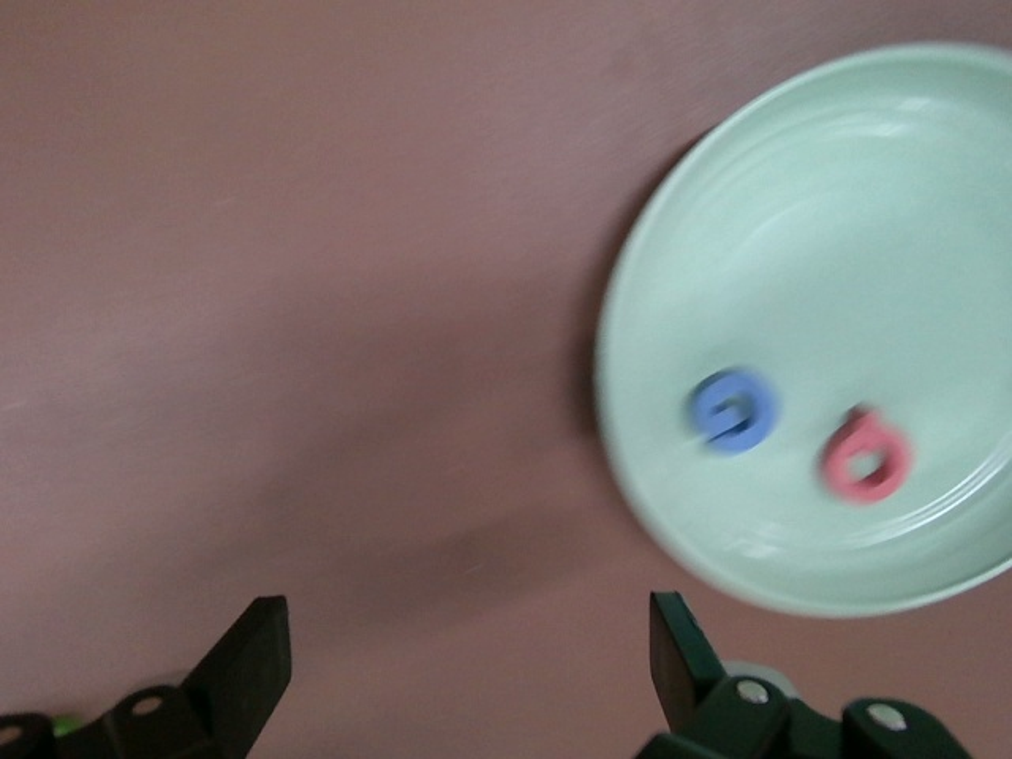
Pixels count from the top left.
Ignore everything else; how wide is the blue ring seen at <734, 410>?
30 mm
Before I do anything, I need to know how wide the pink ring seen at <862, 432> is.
35 mm
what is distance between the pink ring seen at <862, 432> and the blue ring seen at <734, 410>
53 mm
